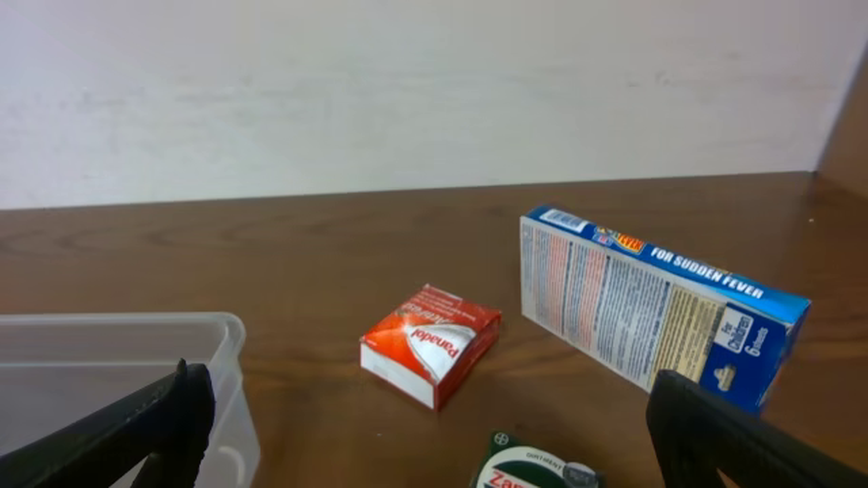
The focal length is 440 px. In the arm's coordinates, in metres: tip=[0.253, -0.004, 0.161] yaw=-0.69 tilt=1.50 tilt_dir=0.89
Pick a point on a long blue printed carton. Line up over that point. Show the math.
Long blue printed carton: pixel (653, 311)
Spot straight below the gripper: below the image
Error right in the image ≈ 0.127 m
Error up in the image ≈ 0.151 m
Image right, in the arm's axes = (cos(yaw), sin(yaw)) = (cos(-0.69), sin(-0.69)) = (0.771, -0.637)
Image up, in the arm's axes = (-sin(yaw), cos(yaw)) = (0.637, 0.771)
Move = error right × image right + error up × image up = 0.127 × (0.771, -0.637) + 0.151 × (0.637, 0.771) = (0.194, 0.036) m
New position = tip + move = (0.253, -0.004) + (0.194, 0.036) = (0.447, 0.032) m
Length of the move = √(0.194² + 0.036²) = 0.197 m
Lined up to begin with (within 0.02 m)? 0.197 ≥ 0.02, so no
